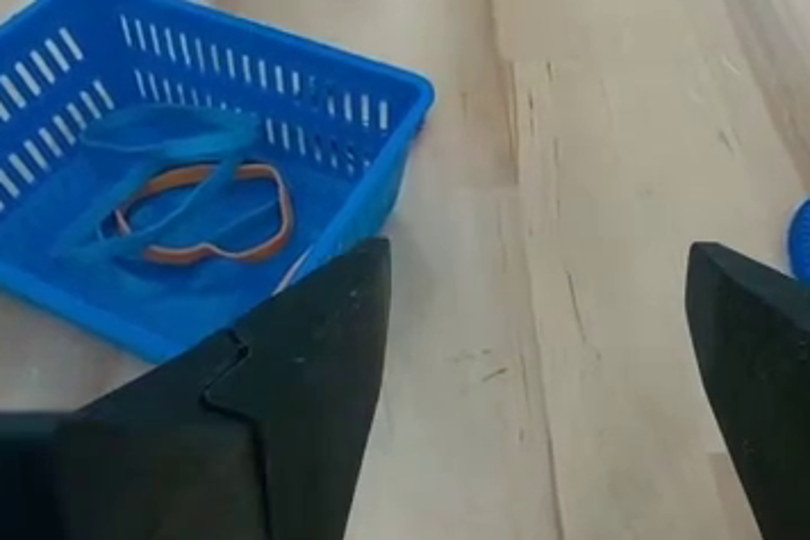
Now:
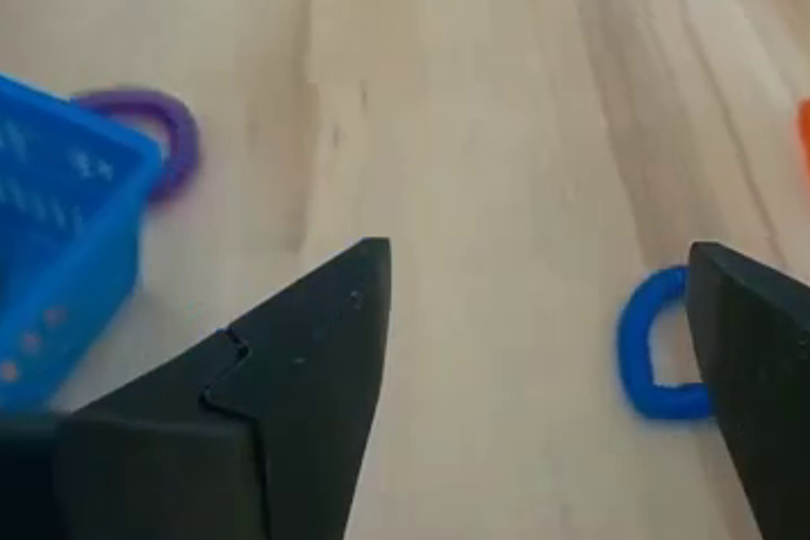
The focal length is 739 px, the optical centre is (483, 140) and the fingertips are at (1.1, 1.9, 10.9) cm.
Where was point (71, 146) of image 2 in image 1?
[359, 90]
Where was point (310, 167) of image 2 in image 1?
[515, 124]
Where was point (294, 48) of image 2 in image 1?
[486, 33]
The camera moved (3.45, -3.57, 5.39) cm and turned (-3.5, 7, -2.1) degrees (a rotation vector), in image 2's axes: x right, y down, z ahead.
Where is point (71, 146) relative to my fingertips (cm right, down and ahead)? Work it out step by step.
In image 1: (359, 90)
Lens distortion: small
Corrected for the turn = (359, 90) rotated by (3.5, -7, 2.1) degrees = (265, 36)
Disparity in x = 265 - 71 = 194 px
Pixels from centre = 265 - 483 = -218 px
Depth = (focal length * move right - pixels from centre * move ahead) / disparity = (739 * 3.45 - (-218) * 5.39) / 194 = (2549.55 - (-1175.02)) / 194 = 3724.57 / 194 = 19.2 cm
Right of the camera = (x - centre x) * depth / focal length = (71 - 483) * 19.2 / 739 = -10.7 cm
Down from the camera = (y - centre y) * depth / focal length = (146 - 140) * 19.2 / 739 = 0.2 cm
Offset = (right, down, depth) - fingertips = (-10.7, 0.2, 19.2) - (1.1, 1.9, 10.9) = (-11.8, -1.7, 8.3) cm
If I closed now, would that point be between the fingertips? no
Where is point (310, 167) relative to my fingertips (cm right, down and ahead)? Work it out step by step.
In image 1: (515, 124)
Lens distortion: small
Corrected for the turn = (515, 124) rotated by (3.5, -7, 2.1) degrees = (426, 78)
Disparity in x = 426 - 310 = 116 px
Pixels from centre = 426 - 483 = -57 px
Depth = (focal length * move right - pixels from centre * move ahead) / disparity = (739 * 3.45 - (-57) * 5.39) / 116 = (2549.55 - (-307.23)) / 116 = 2856.78 / 116 = 24.6 cm
Right of the camera = (x - centre x) * depth / focal length = (310 - 483) * 24.6 / 739 = -5.8 cm
Down from the camera = (y - centre y) * depth / focal length = (167 - 140) * 24.6 / 739 = 0.9 cm
Offset = (right, down, depth) - fingertips = (-5.8, 0.9, 24.6) - (1.1, 1.9, 10.9) = (-6.9, -1.0, 13.7) cm
If I closed now, would that point be between the fingertips? no
